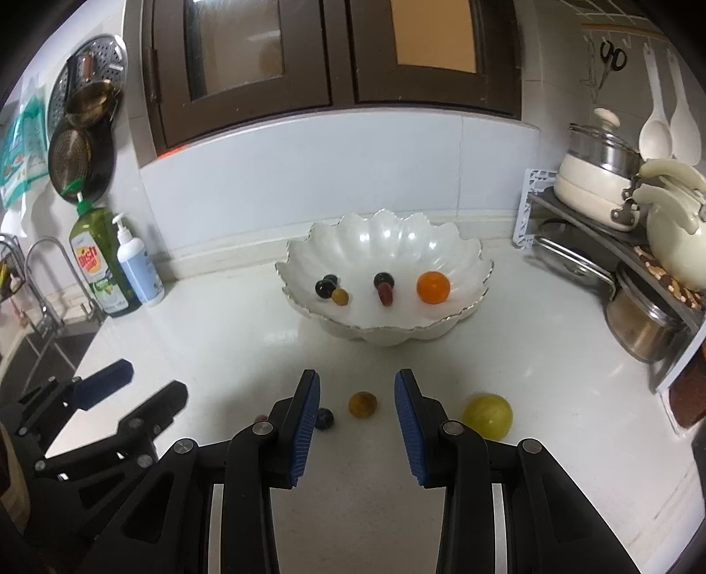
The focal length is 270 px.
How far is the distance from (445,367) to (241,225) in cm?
41.3

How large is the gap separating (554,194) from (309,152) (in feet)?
1.41

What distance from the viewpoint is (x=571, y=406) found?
22.1 cm

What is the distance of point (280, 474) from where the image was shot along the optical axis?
63mm

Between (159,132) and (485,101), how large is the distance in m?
0.65

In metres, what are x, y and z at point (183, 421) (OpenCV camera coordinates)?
(-0.200, 0.136, 0.247)

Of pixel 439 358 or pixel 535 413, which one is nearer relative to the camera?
pixel 535 413

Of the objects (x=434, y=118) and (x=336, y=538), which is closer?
(x=336, y=538)

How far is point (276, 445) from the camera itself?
0.238ft

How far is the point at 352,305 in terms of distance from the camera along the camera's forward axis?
36.8 centimetres

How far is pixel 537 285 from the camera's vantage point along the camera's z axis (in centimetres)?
38.7

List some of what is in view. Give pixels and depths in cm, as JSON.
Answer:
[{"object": "red grape", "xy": [385, 292], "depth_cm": 35.6}, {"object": "brown-yellow fruit", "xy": [363, 404], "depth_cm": 24.3}, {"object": "white scalloped bowl", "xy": [472, 274], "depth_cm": 34.0}, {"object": "orange fruit", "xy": [433, 288], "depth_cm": 34.3}, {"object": "yellow-green fruit", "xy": [488, 415], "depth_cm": 19.8}, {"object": "dark blue grape", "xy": [324, 417], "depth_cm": 24.1}]

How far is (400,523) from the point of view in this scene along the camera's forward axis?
0.550ft

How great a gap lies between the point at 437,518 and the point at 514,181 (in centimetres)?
56.4

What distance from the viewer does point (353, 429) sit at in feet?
0.80

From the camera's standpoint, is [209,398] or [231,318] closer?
[209,398]

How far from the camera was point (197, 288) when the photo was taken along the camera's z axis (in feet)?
1.48

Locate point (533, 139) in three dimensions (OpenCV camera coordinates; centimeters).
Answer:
(34.7, -32.4, 38.2)
